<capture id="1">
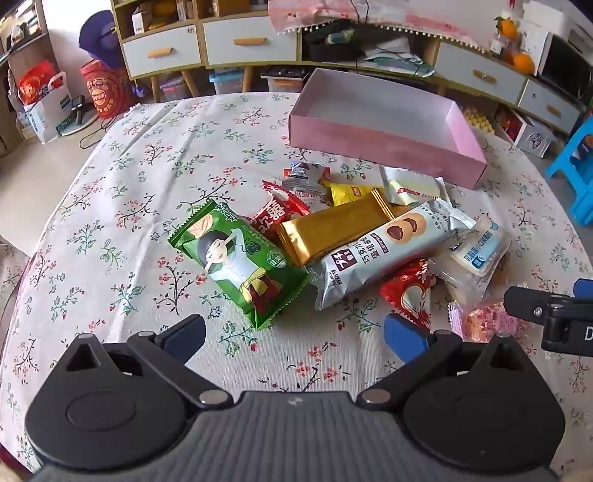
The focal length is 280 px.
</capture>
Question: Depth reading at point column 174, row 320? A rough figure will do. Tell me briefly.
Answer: 203 mm from the camera.

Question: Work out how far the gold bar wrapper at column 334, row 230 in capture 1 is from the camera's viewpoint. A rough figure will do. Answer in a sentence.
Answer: Its depth is about 217 mm.

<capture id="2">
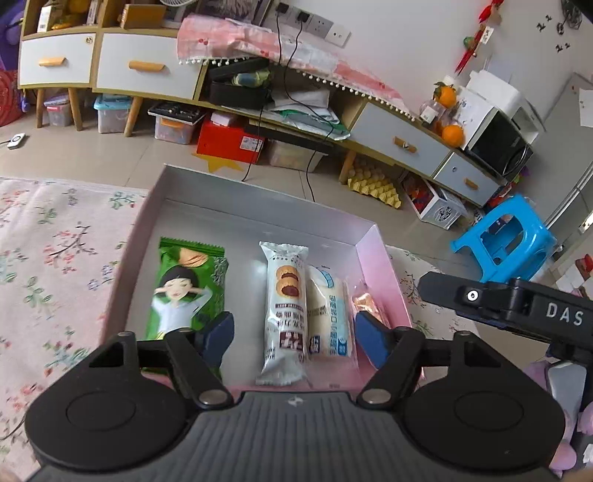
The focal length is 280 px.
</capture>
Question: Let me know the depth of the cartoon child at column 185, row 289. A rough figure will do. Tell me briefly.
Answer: About 168 mm from the camera.

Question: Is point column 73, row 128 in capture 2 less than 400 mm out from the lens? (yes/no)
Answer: No

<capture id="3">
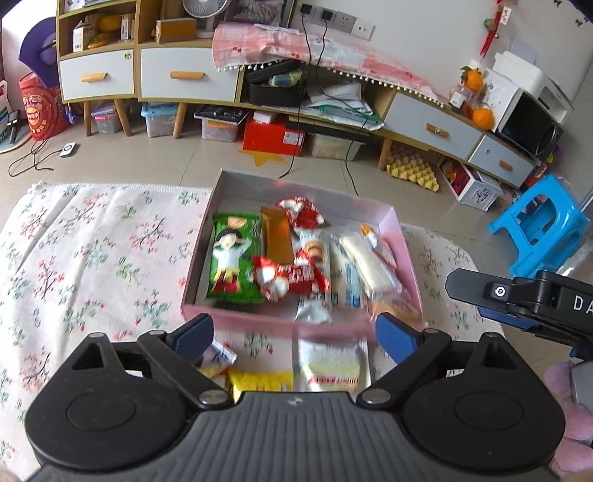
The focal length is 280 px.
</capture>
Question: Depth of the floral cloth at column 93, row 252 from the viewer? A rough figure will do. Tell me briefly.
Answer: Looks like 267 mm.

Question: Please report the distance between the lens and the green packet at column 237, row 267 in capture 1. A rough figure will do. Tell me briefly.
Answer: Approximately 185 mm.

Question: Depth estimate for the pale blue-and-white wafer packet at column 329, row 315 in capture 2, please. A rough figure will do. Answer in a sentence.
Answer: I'd say 236 mm.

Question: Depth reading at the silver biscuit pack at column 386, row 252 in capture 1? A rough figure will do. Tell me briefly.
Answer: 195 mm from the camera.

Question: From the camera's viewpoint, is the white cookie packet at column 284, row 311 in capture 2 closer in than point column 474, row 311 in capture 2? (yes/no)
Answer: No

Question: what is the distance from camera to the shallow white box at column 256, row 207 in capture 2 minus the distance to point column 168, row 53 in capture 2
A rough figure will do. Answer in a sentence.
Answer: I'd say -310 mm.

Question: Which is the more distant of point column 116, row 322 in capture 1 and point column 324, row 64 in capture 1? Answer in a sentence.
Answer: Point column 324, row 64 in capture 1, it's more distant.

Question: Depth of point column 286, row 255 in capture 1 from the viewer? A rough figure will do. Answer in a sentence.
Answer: It's 199 mm away.

